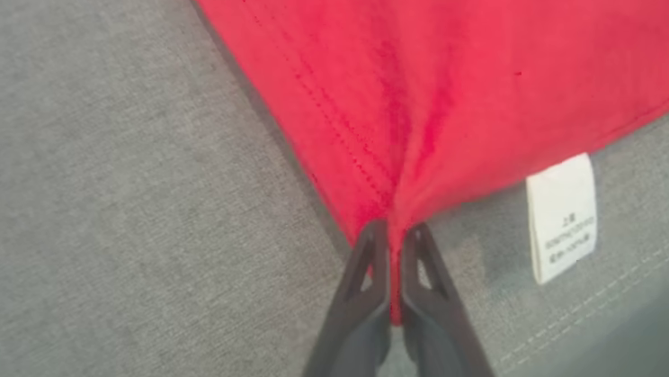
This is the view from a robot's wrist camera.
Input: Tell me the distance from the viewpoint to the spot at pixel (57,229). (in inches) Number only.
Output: 6.1
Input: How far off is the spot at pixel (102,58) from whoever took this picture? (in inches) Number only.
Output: 6.4
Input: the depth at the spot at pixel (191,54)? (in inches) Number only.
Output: 6.3
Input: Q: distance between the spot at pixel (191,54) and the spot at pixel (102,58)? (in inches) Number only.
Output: 1.2
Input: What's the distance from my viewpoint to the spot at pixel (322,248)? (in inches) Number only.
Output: 6.0
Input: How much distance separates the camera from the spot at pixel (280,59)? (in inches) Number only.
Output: 5.9
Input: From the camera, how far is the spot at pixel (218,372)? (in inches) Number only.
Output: 5.9
